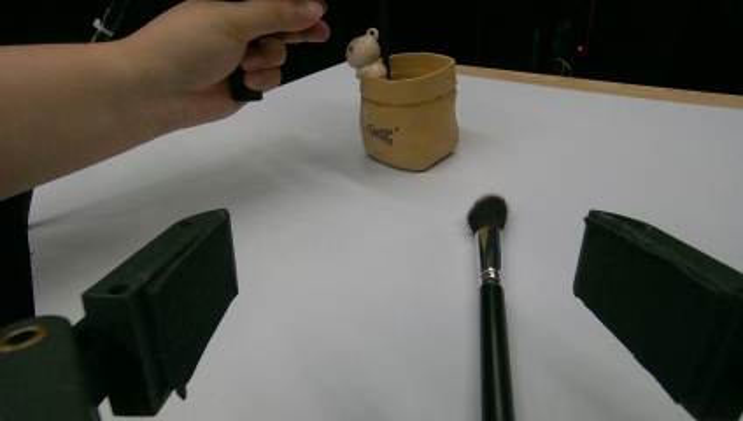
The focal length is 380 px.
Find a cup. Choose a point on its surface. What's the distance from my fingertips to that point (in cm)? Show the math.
Where the fingertips would meet: at (401, 232), depth ≈ 11.2 cm
Cup: at (409, 109), depth ≈ 28.3 cm
Ahead = object depth − fingertip depth = 28.3 − 11.2 = 17.1 cm
Right of the fingertips ≈ 2.0 cm
Down from the fingertips ≈ -8.1 cm
Total distance = √(ahead² + right² + down²) = √(17.1² + 2.0² + (-8.1)²) = 19.0 cm
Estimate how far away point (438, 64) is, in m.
0.311
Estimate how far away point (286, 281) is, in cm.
22.8
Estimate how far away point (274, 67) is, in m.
0.295
